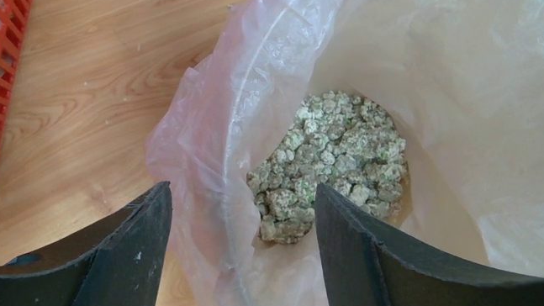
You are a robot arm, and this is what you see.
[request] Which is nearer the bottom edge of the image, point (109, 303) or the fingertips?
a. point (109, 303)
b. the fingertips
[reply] a. point (109, 303)
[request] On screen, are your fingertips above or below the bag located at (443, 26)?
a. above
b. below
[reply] b. below
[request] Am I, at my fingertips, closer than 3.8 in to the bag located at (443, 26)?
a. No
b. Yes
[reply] a. No
